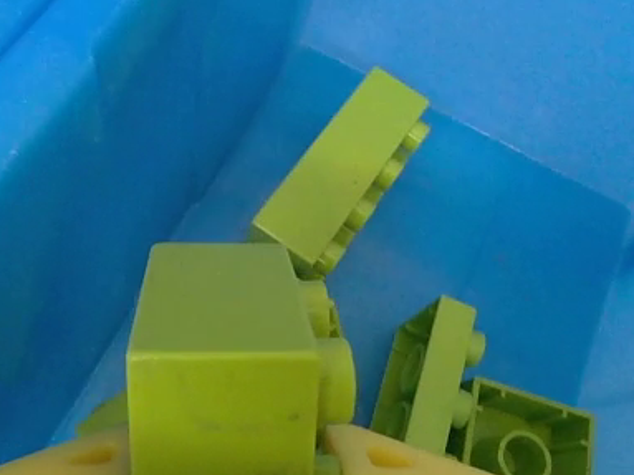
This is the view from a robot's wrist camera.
- Which way should the lime green lego near x=219, y=404 slide to get closer to the centre of the photo, left or right?
- Right
- For a grab at the centre of this view, which way would the grab be too far relative to the lime green lego near x=219, y=404, right or left?
- Right
